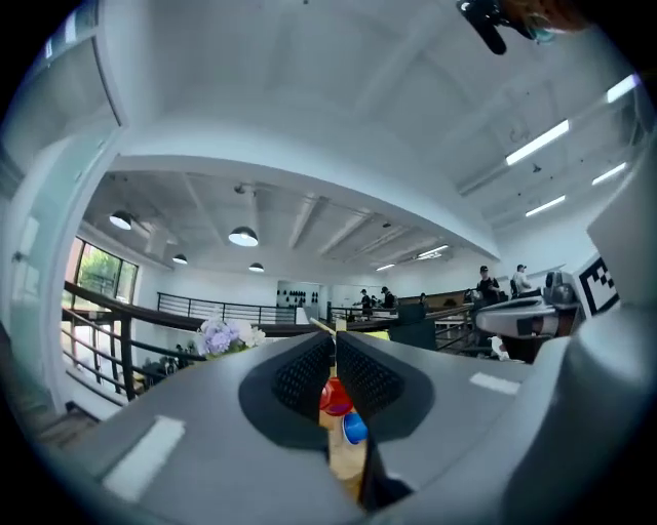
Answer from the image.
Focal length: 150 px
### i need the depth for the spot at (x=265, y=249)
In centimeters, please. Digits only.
621.7

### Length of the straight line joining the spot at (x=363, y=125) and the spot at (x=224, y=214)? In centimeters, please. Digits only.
415.3

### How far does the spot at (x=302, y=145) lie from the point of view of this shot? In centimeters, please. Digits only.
130.9

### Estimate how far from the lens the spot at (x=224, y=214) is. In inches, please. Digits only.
152.3

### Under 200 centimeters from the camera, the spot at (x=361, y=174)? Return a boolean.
True

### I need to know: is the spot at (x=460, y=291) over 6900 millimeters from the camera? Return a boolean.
False

